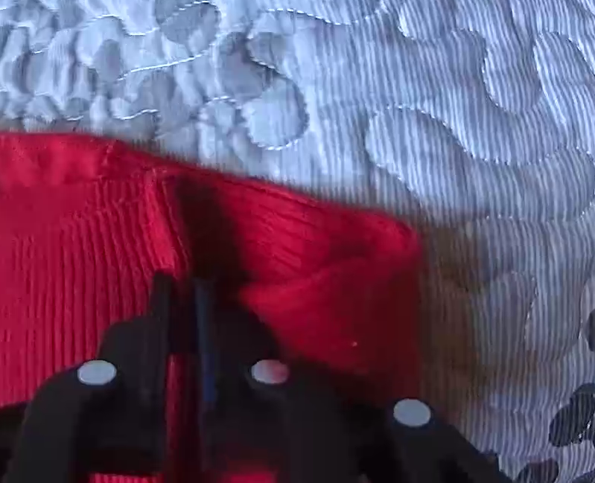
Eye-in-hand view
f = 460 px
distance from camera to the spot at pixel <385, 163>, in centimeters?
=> 12 cm
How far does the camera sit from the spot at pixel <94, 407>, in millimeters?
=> 66 mm
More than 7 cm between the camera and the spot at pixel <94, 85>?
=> yes
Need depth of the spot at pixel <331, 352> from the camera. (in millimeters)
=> 99 mm
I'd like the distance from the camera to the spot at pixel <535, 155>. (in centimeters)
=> 11 cm
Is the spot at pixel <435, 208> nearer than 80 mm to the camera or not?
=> no
